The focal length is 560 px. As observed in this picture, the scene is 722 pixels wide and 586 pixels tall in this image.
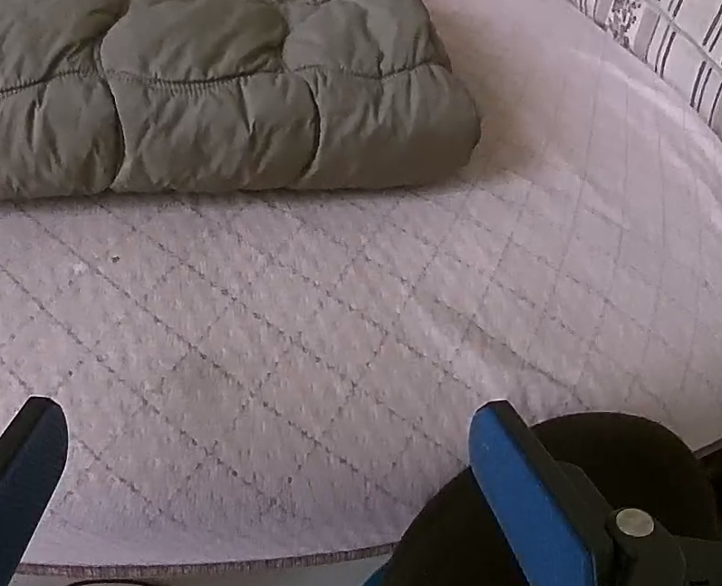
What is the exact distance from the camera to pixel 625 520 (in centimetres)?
7.7

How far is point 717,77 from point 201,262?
534 millimetres

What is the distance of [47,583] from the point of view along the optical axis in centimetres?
50.9

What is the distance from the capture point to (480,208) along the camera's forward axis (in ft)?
1.14

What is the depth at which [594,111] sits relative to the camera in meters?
0.46

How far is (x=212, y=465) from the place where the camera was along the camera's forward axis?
23.5 cm

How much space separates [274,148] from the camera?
27.7 cm

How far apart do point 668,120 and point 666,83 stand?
99 mm

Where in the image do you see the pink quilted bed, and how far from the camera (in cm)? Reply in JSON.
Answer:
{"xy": [243, 314], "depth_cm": 27.4}

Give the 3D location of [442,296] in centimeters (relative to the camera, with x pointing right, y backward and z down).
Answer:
(4.5, -30.4, 0.2)

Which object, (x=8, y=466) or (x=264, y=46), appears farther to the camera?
(x=264, y=46)

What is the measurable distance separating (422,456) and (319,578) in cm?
45.0

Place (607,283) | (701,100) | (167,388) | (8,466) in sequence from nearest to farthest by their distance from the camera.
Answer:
(8,466) < (167,388) < (607,283) < (701,100)

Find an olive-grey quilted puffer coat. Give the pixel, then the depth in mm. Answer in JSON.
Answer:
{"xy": [89, 61], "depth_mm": 242}

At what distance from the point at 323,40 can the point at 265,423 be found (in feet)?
0.69

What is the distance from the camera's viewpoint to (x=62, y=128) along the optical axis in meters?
0.24

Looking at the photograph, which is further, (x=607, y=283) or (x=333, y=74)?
(x=607, y=283)

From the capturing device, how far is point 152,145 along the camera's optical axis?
0.26 meters

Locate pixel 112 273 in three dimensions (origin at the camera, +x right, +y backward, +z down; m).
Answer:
(-0.128, -0.269, -0.009)
